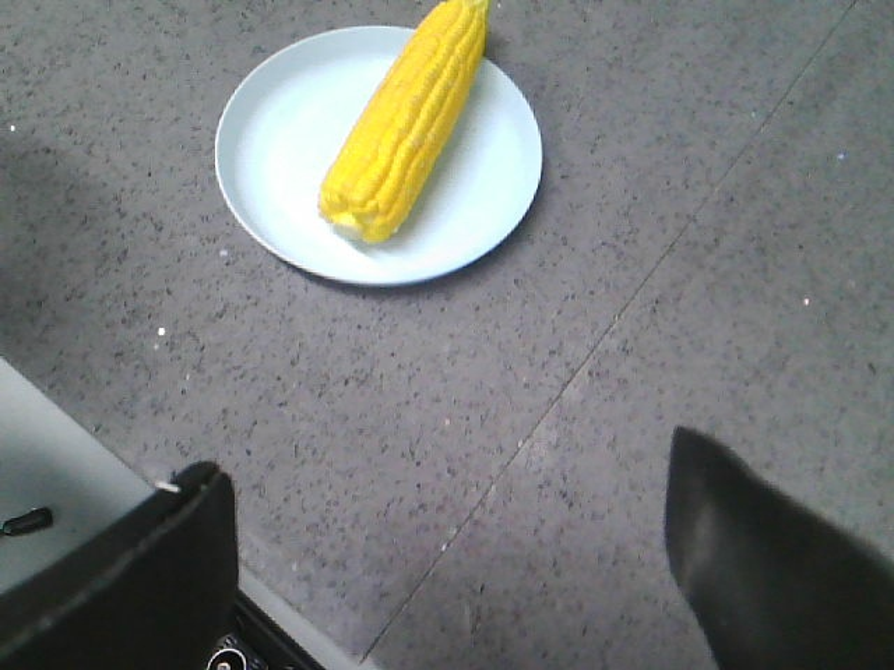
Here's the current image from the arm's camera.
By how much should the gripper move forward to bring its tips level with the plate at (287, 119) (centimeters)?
Approx. 32.9 centimeters.
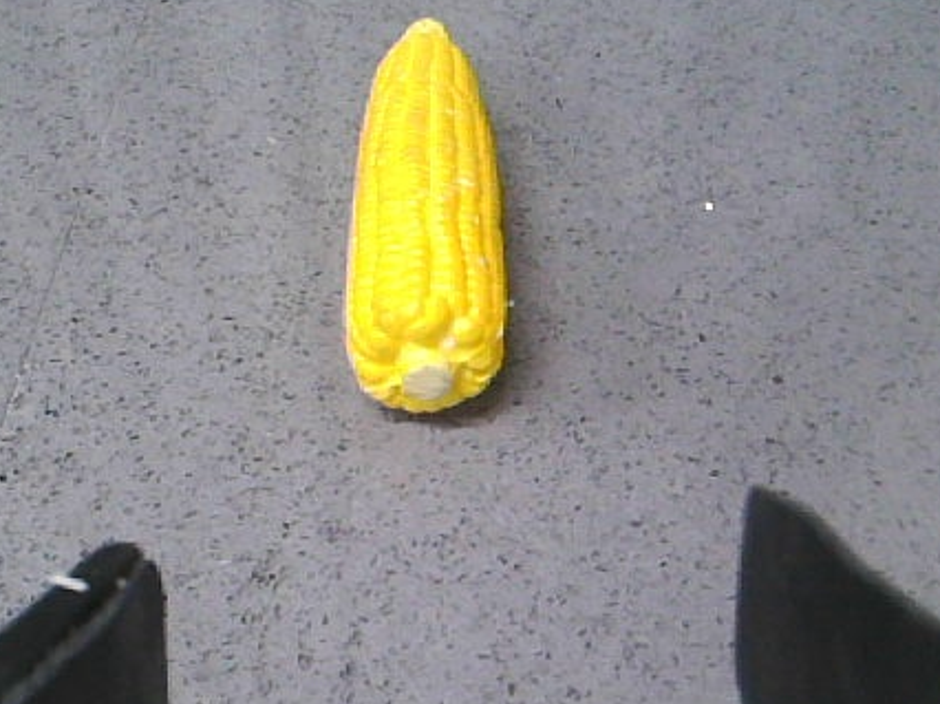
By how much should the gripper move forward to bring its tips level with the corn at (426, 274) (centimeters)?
Approx. 18.7 centimeters.
